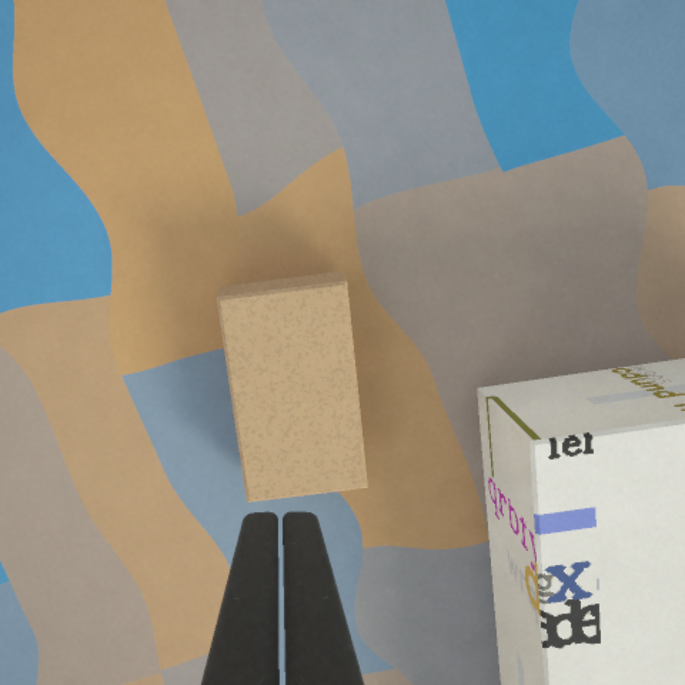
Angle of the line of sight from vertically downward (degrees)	15 deg
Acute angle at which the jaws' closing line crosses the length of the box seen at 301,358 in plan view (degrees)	84 deg
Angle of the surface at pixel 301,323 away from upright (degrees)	90 deg
